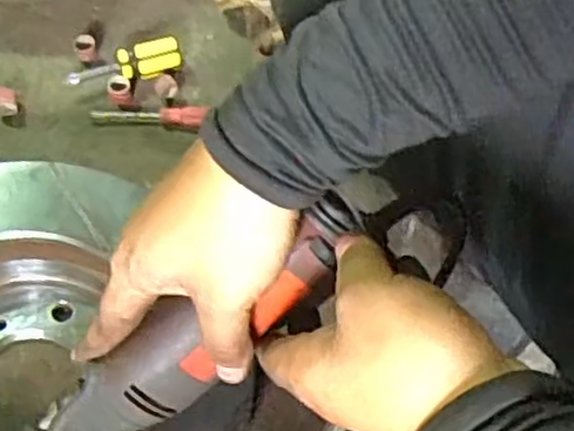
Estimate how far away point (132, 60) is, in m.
0.54
